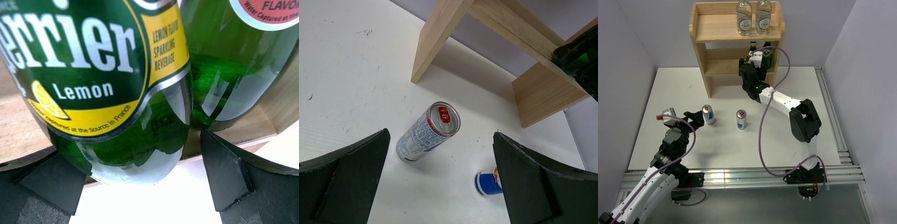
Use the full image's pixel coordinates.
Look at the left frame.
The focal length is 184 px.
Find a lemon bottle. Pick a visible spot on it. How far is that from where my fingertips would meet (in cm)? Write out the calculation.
Where the fingertips would meet: at (146, 133), depth ≈ 14.9 cm
Lemon bottle: at (107, 93), depth ≈ 6.0 cm
Ahead = object depth - fingertip depth = 6.0 - 14.9 = -8.9 cm
Right of the fingertips ≈ -1.0 cm
Down from the fingertips ≈ -2.4 cm
Distance = √(ahead² + right² + down²) = √((-8.9)² + (-1.0)² + (-2.4)²) = 9.3 cm
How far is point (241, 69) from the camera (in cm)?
9.4
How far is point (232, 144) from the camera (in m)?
0.107
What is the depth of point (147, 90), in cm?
6.7
